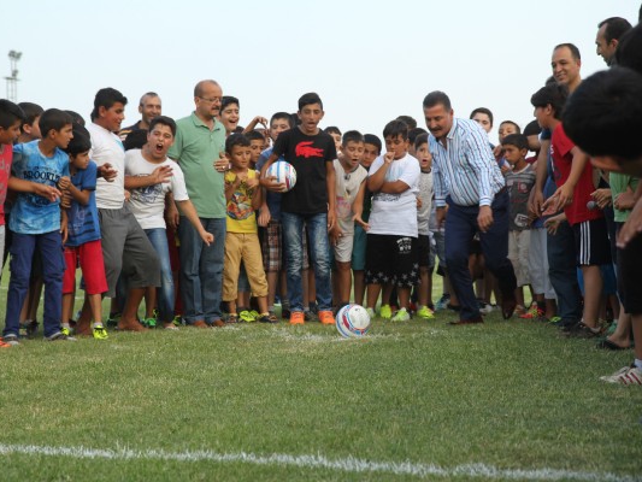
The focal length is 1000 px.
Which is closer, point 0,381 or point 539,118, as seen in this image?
point 0,381

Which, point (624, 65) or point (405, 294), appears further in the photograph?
point (405, 294)

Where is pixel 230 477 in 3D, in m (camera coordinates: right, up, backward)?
(-0.34, -0.89, -3.79)

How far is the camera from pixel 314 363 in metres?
6.79

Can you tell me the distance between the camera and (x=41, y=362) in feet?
23.3

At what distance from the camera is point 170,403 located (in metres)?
5.39

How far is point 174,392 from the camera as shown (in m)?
5.77

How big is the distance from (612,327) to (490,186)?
1860mm

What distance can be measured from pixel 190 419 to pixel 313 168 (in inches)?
232

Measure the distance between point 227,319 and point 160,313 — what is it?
2.48ft

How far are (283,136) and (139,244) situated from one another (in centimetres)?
206

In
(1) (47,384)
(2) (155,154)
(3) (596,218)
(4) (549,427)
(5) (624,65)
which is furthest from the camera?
(2) (155,154)

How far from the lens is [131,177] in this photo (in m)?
9.83

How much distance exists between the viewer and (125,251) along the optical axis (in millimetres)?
9505

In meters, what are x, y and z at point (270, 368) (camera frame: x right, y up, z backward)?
(-0.33, -0.84, -6.61)

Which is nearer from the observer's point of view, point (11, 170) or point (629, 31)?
point (629, 31)

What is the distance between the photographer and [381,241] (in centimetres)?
1091

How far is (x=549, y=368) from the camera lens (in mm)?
6422

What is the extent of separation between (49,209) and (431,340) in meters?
3.44

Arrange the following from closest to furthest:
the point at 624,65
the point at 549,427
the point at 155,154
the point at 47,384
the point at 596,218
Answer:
the point at 624,65, the point at 549,427, the point at 47,384, the point at 596,218, the point at 155,154

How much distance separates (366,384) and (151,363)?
73.4 inches

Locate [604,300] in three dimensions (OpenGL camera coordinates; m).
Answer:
(2.60, -0.55, -9.25)

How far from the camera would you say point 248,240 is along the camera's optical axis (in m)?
10.7
